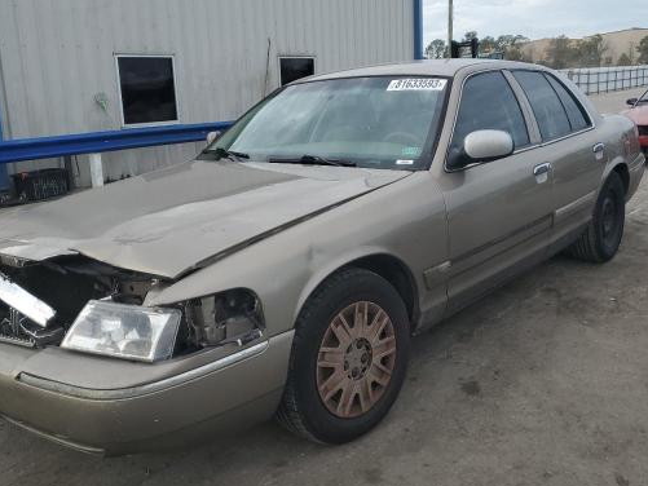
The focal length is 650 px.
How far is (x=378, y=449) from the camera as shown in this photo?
2.78 meters

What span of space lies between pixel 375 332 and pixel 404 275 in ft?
1.20

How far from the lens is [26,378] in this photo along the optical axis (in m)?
2.19

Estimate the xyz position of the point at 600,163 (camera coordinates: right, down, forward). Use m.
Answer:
(2.02, -0.58, 4.79)

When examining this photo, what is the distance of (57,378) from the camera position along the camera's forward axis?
7.02 feet

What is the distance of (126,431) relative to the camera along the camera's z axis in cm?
210

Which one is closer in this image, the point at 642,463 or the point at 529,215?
the point at 642,463

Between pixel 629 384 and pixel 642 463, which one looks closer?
pixel 642 463

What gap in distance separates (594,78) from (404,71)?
3492 centimetres

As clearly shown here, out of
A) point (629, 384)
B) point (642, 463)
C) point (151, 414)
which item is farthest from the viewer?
point (629, 384)

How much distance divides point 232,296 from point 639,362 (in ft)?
7.84

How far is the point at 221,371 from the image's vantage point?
7.29ft

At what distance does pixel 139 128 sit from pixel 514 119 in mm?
7093

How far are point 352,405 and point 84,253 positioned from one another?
49.6 inches

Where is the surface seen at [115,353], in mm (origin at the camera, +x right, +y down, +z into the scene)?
(-695, 369, 2162)

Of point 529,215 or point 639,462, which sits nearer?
point 639,462

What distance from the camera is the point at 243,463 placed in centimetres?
272

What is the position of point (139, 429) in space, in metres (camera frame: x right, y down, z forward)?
(-0.60, 0.61, 2.11)

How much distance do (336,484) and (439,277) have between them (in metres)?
1.13

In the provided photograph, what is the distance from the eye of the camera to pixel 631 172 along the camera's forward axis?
541cm

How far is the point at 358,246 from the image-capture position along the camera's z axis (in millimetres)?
2715

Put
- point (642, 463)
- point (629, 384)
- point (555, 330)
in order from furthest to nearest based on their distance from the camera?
point (555, 330) → point (629, 384) → point (642, 463)

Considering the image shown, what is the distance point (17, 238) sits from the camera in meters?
2.68
